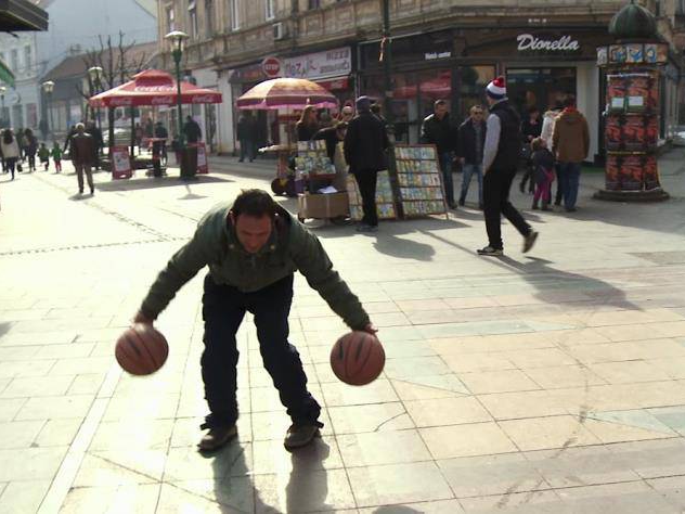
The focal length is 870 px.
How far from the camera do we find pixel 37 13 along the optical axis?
10.0m

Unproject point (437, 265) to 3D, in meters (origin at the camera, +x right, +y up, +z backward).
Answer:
(1.01, -0.09, -9.26)

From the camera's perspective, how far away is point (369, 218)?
11.9 meters

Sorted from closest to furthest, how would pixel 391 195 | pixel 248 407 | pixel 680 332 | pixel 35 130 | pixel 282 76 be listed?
pixel 248 407, pixel 680 332, pixel 391 195, pixel 282 76, pixel 35 130

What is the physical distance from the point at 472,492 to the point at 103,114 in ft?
205

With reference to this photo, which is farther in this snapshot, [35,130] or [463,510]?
[35,130]

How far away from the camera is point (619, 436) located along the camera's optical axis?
442 cm

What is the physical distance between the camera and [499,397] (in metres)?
5.03

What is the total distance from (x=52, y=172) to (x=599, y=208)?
75.6 ft

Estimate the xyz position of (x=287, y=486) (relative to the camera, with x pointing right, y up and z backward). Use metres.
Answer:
(-0.25, -1.04, -3.96)

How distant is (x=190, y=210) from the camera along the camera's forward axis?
51.1 feet

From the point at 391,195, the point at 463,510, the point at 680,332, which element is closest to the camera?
the point at 463,510

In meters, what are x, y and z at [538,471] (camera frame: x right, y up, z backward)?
(0.91, -0.99, -4.05)

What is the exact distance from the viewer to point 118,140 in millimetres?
35932

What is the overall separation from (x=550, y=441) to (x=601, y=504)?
701 millimetres

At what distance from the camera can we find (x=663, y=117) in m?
30.8

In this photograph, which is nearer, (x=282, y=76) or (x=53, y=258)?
(x=53, y=258)

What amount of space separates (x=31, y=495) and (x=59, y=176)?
2657 cm

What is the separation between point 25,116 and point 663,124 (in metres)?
57.8

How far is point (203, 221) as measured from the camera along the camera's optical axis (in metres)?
3.97

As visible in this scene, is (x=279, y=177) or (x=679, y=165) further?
(x=679, y=165)

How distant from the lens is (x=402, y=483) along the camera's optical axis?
3965 mm

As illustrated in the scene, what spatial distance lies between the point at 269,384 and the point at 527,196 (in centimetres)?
1138
